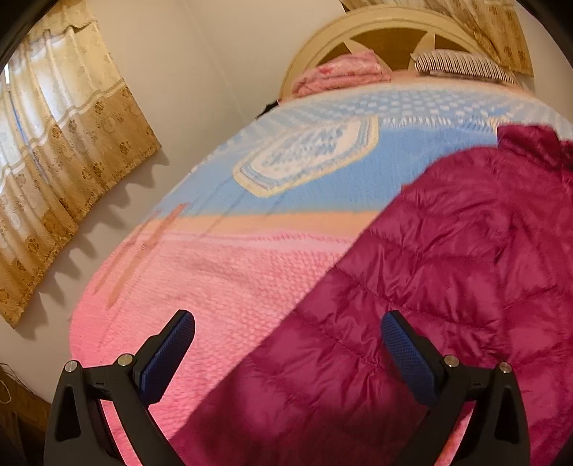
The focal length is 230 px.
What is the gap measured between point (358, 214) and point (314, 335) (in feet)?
0.452

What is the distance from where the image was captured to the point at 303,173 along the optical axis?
33.7 cm

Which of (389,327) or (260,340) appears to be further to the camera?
(260,340)

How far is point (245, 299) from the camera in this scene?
0.629 ft

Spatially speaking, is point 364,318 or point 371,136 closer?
point 364,318

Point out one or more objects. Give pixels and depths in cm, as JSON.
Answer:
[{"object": "bed", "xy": [219, 265], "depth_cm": 24.0}]

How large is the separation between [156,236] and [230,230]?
0.190 m

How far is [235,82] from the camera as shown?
5.317 feet

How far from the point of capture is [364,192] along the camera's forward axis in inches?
9.79

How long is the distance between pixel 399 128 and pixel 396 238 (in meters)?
0.316

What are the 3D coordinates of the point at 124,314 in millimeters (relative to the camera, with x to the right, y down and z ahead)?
(-223, 108, 234)

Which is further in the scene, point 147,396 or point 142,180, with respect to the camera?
point 142,180

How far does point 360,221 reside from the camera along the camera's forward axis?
215mm

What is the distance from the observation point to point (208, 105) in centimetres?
152.2

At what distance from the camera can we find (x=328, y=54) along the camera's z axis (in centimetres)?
120.5

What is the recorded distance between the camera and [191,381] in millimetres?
140

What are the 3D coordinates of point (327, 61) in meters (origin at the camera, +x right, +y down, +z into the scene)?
(0.290, -1.236, 1.245)

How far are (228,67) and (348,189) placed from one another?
196.7 centimetres
